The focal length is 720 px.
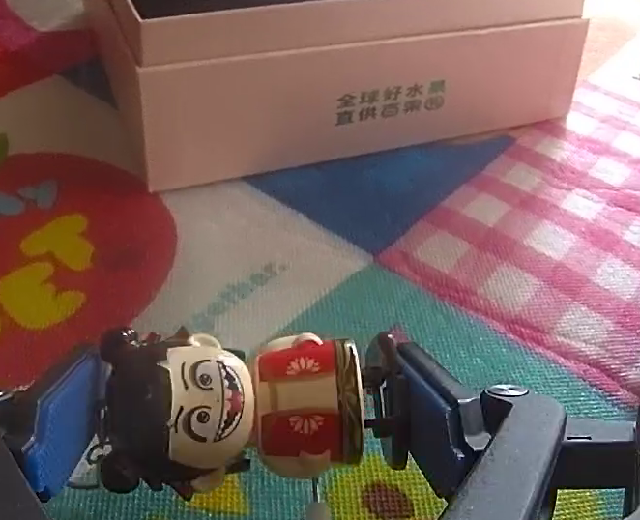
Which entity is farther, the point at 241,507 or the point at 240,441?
the point at 241,507

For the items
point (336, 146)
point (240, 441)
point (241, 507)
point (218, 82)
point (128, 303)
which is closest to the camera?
point (240, 441)

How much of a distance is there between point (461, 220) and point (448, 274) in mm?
29

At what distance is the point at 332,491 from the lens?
17.7 cm

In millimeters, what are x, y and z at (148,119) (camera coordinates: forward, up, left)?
(242, 48, 59)

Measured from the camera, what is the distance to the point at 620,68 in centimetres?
37.8

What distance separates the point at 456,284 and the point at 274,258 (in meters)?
0.061

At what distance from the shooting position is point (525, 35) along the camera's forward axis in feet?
0.935

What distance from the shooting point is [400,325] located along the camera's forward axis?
0.733ft

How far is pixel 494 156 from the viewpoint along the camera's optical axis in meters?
0.297

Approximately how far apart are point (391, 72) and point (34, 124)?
0.159m

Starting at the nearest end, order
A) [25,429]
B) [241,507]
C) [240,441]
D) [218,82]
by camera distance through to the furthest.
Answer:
[25,429], [240,441], [241,507], [218,82]

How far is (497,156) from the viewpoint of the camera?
298 millimetres

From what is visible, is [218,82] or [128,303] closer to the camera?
[128,303]

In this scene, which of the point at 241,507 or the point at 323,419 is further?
the point at 241,507

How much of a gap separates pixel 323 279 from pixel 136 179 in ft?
0.287

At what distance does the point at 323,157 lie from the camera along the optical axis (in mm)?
283

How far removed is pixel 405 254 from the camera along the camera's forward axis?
0.812 feet

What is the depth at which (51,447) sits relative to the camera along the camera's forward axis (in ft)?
0.330

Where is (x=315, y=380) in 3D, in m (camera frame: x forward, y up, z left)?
(0.136, -0.023, 0.001)

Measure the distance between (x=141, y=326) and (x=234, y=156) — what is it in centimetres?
8.1

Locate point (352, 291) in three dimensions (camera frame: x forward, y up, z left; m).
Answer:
(0.233, -0.010, -0.010)

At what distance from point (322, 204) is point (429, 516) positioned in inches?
5.11
